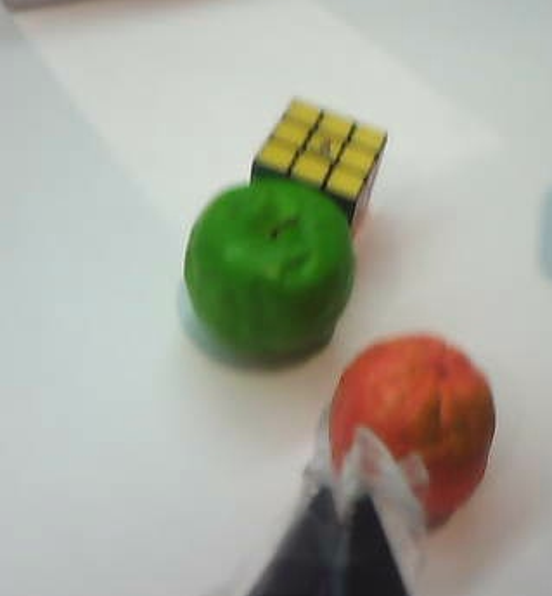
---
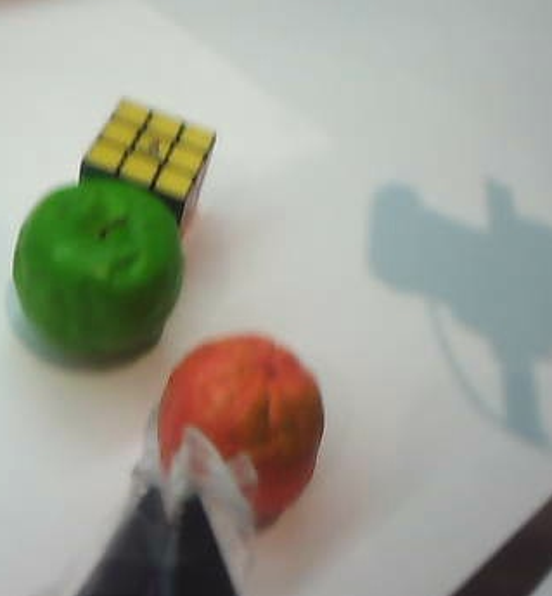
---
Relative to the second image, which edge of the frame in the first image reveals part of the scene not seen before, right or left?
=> left
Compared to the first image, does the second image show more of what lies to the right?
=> yes
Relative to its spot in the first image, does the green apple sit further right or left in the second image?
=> left
